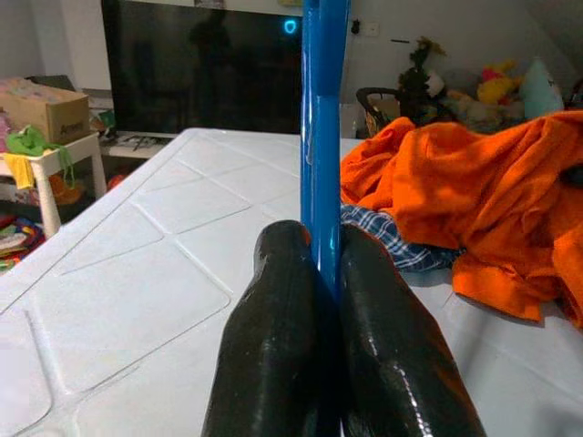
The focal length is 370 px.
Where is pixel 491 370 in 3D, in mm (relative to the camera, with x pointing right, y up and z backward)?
(123, -95, -228)

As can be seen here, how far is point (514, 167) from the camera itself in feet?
0.825

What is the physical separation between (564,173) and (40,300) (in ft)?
1.219

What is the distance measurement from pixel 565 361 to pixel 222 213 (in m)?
0.317

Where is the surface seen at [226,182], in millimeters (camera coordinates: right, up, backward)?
(-90, 47, -492)

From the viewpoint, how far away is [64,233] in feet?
1.098

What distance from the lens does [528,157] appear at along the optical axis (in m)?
0.245

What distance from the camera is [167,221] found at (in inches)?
14.69

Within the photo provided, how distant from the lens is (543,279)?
27.4cm

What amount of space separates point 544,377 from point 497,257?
86 mm

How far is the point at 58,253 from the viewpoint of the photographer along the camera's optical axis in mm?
304

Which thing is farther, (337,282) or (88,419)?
(88,419)

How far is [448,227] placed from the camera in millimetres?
292

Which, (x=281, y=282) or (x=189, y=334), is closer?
(x=281, y=282)

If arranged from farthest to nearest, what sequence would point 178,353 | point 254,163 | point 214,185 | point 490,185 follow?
point 254,163
point 214,185
point 490,185
point 178,353

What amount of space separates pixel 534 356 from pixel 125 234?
13.38 inches

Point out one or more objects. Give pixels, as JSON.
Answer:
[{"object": "hanger", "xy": [322, 108]}]

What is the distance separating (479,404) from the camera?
0.671 ft
